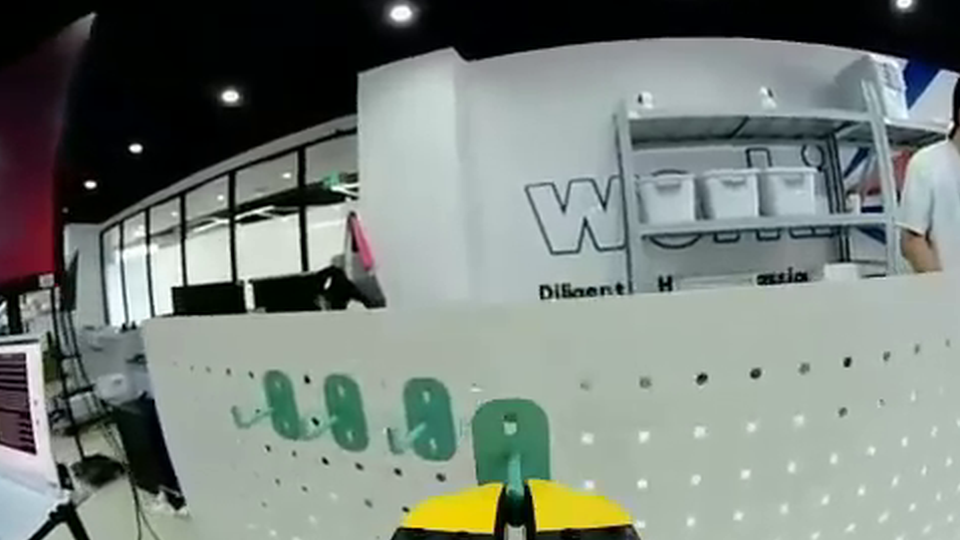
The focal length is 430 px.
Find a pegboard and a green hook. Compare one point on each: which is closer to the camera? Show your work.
Pegboard: at (770, 432), depth ≈ 16.4 cm
Green hook: at (509, 442), depth ≈ 12.8 cm
Depths: 12.8 < 16.4
Answer: green hook
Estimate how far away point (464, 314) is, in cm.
19.2
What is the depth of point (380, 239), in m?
2.602
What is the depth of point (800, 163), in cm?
222.2
